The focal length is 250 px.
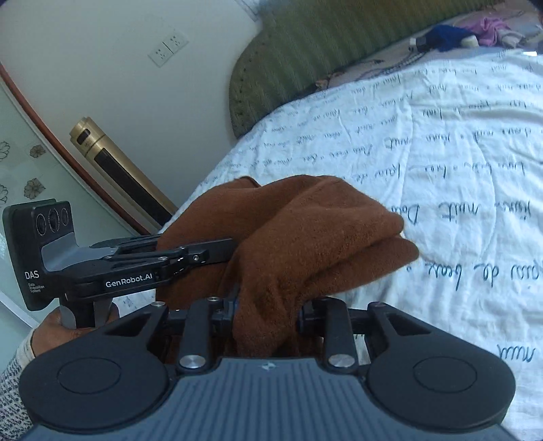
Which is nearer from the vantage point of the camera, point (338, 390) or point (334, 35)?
point (338, 390)

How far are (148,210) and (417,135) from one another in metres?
1.003

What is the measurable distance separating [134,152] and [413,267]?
122.6 cm

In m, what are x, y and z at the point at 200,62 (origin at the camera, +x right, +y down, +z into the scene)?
(-0.300, -0.714, 0.880)

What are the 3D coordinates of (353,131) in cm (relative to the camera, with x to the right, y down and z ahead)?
(14.4, -17.1, 40.2)

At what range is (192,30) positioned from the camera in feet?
2.595

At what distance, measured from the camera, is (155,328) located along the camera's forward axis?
69 millimetres

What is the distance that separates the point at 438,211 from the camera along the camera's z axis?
0.690 feet

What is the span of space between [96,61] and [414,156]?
4.273 ft

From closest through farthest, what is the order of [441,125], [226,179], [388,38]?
[441,125], [226,179], [388,38]

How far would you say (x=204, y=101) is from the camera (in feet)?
3.226

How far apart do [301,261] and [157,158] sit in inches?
47.01

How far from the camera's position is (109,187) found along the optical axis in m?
1.131

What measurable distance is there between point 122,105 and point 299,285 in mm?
1229

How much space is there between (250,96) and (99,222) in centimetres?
93.1

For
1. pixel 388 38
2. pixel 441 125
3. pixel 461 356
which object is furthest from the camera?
pixel 388 38

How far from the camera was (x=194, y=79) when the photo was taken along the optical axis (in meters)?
0.919

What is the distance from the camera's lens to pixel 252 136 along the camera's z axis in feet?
2.243

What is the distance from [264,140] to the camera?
1.911ft

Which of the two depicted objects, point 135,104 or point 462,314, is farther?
point 135,104

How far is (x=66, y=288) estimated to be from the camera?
0.430 feet

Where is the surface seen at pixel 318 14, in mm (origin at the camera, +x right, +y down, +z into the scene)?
(202, -900, 759)

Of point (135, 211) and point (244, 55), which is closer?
point (244, 55)
